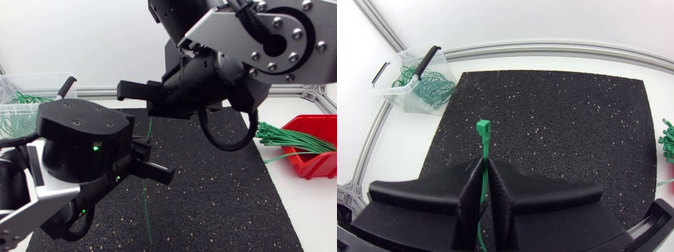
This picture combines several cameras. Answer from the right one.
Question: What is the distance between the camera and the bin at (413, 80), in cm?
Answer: 31 centimetres

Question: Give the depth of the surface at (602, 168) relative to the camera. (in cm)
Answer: 28 centimetres

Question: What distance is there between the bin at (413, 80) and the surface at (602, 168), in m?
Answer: 0.46 metres

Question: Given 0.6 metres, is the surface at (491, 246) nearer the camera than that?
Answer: yes

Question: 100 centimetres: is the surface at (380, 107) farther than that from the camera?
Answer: no

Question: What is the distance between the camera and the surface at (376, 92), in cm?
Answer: 37 centimetres

